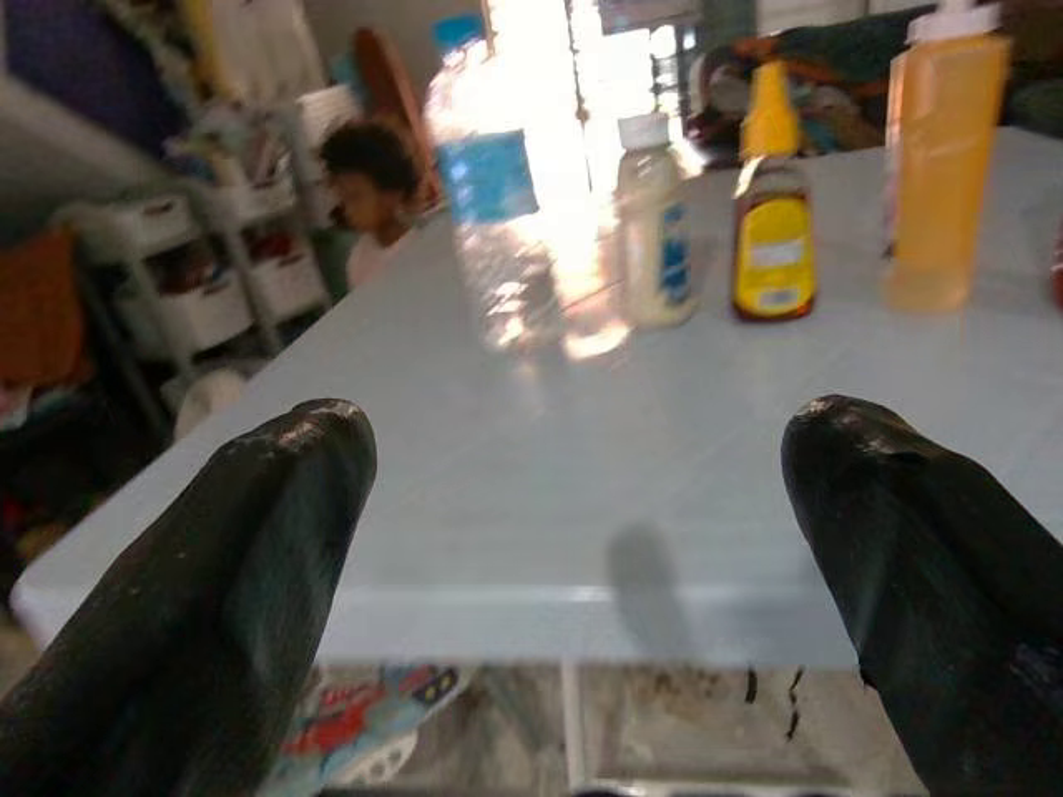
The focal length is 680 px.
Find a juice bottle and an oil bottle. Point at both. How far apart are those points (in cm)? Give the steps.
Juice bottle: at (947, 83), depth ≈ 36.3 cm
Oil bottle: at (773, 273), depth ≈ 42.3 cm
Difference in the image plane ≈ 11.7 cm
Depth difference = 42.3 - 36.3 = 6.0 cm
Straight-line distance = sqrt(difference in the image plane^2 + depth difference^2) = sqrt(11.7^2 + 6.0^2) = 13.1 cm
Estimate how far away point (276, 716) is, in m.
0.07
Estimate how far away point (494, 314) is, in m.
0.46
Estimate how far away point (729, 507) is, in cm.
28.6
